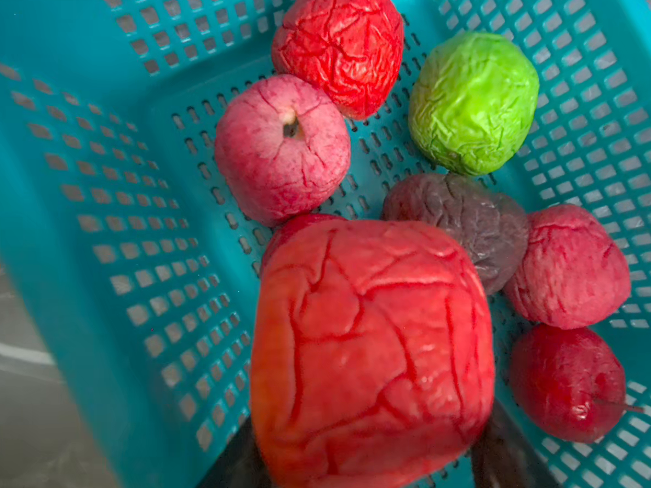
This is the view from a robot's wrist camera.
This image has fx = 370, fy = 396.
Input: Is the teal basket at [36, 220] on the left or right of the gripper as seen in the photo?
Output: left
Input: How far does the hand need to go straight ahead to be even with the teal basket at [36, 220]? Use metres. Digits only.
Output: 0.023
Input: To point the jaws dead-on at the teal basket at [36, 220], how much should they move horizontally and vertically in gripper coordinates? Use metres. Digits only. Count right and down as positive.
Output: -0.092, -0.039
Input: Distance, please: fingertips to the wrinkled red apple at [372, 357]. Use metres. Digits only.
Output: 0.034
